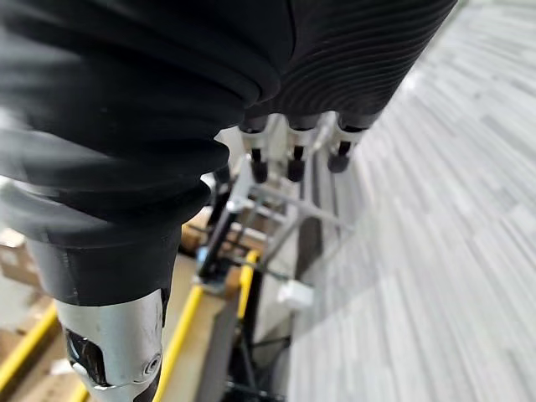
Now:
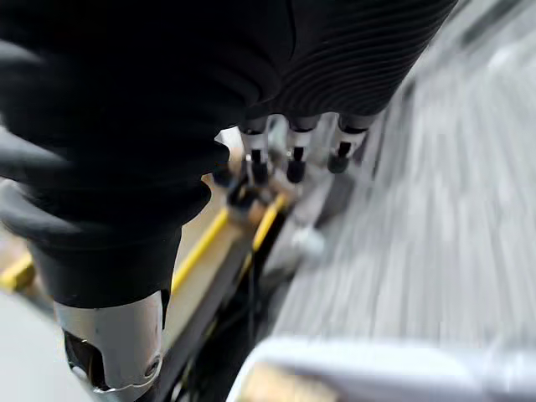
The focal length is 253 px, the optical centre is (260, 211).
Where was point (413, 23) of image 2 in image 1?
on the gripper
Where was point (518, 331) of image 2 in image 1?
out of view
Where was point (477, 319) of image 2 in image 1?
[495, 340]
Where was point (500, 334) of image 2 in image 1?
[523, 351]
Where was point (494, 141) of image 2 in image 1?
[432, 162]
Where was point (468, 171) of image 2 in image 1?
[421, 193]
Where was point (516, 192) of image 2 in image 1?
[472, 204]
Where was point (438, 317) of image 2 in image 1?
[457, 348]
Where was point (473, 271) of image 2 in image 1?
[469, 290]
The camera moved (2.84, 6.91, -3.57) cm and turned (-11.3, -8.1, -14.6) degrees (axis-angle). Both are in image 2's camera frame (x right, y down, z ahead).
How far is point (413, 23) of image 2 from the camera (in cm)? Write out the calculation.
Same point in image 1: it moves with the camera, so can't triangulate
Estimated depth ≈ 6.0 cm
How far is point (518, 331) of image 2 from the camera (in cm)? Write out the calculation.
Same point in image 1: out of view, so can't triangulate
Estimated depth ≈ 50.4 cm
